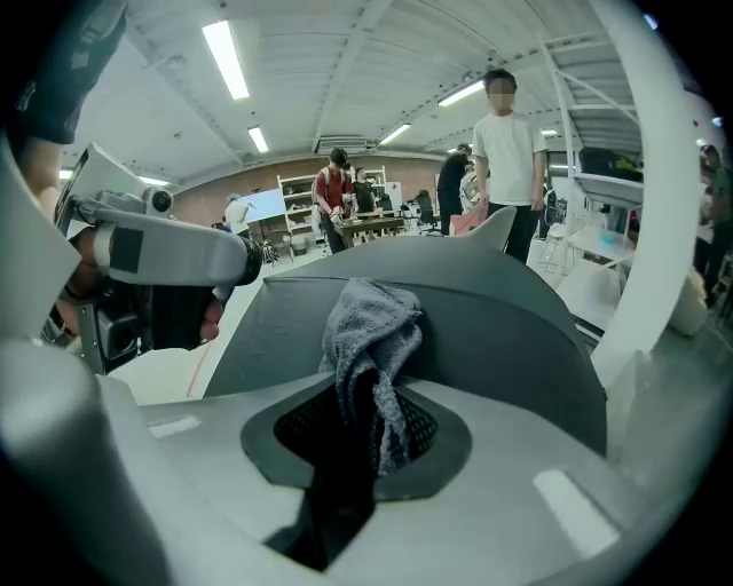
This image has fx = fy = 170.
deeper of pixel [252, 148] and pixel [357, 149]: Pixel [357, 149]
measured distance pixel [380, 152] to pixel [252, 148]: 11.8 ft
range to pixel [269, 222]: 14.3 ft
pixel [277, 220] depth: 14.4 ft
